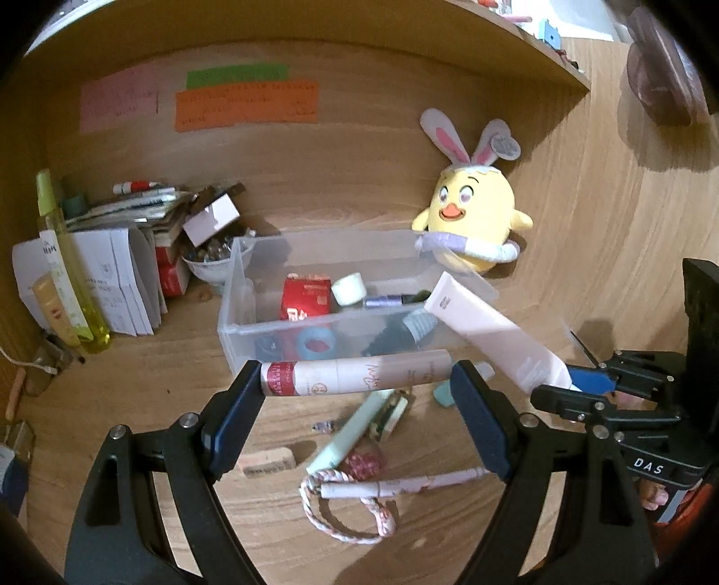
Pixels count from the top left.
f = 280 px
What's nearer the camera in this picture, the mint tube located at (351, 432) or the eraser located at (265, 461)?
The eraser.
What's the depth of the red box located at (306, 299) in this frame in centimeters?
30.2 centimeters.
Between the pink cylindrical bottle located at (355, 372) and the yellow chick plush located at (472, 212), what's closest to the camera?
The pink cylindrical bottle.
At what distance from the camera does the spot at pixel (196, 481) appear in centimeters?
4.6 centimeters.
From this vantage point, how far off is the spot at pixel (409, 414) in centimeters?
22.1 centimeters.
What distance is the spot at pixel (512, 337) from the camera at in centimeters?
15.9 centimeters.
I need to know if the spot at pixel (588, 229) is closer than 20 centimeters to the camera. Write 1 for yes and 0 for no.
0
